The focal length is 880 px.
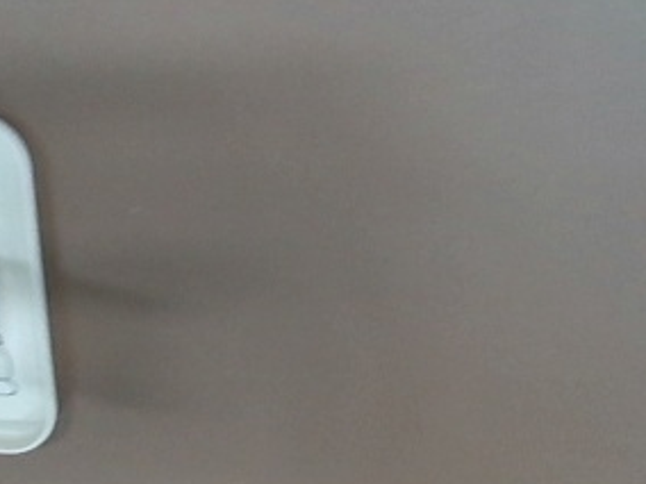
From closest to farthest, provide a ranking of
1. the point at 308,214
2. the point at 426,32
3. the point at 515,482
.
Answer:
1. the point at 426,32
2. the point at 308,214
3. the point at 515,482

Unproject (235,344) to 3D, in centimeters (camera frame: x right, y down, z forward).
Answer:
(-5.3, 6.1, 52.0)

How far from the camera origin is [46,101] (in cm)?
49.0

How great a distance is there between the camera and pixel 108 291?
51.9 centimetres

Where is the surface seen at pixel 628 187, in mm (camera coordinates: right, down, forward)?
(158, -28, 473)

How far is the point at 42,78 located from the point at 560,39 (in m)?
0.277

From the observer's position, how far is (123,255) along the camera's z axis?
0.512 metres

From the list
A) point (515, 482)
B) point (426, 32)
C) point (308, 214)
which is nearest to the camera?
point (426, 32)

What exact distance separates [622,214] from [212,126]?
0.732 ft

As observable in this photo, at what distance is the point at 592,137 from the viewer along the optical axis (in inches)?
18.45

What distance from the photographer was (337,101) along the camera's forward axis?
475 mm

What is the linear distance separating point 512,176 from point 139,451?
28.2 cm

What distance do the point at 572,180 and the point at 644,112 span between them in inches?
1.89

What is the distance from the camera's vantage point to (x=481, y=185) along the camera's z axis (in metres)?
0.481

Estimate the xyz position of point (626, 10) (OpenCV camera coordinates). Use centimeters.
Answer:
(14.8, -11.3, 45.0)

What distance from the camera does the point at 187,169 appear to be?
49.3 centimetres

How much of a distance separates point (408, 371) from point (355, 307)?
0.049m

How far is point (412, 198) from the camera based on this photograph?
0.486 metres

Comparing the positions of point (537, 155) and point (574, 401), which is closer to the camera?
point (537, 155)

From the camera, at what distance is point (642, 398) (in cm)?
50.5

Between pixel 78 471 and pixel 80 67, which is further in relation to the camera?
pixel 78 471

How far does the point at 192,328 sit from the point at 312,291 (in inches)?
3.02

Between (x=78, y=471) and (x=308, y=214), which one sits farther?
(x=78, y=471)
